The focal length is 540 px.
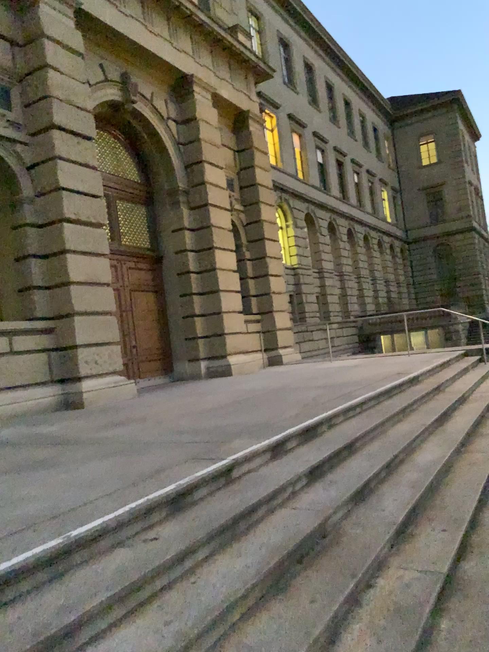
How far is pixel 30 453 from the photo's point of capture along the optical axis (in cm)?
434

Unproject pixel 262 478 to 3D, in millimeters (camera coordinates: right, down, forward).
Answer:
(120, 1009, 3422)

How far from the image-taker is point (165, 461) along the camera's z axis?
364 cm

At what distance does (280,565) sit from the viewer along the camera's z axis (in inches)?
106

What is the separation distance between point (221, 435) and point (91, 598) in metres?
2.29

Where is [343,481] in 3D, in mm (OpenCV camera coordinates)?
(683, 1105, 3689)

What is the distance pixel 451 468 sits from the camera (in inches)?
183

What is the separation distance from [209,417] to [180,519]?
2222 mm

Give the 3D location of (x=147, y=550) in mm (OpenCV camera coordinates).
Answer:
(-429, 1037, 2432)

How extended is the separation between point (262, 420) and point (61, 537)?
8.31 feet

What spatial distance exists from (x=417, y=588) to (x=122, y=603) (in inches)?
57.0

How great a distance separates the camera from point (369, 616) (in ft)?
8.02

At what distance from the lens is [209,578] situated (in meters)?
2.36

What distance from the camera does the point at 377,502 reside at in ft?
11.7

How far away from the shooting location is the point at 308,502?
3.29 m

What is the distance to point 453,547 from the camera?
10.5ft
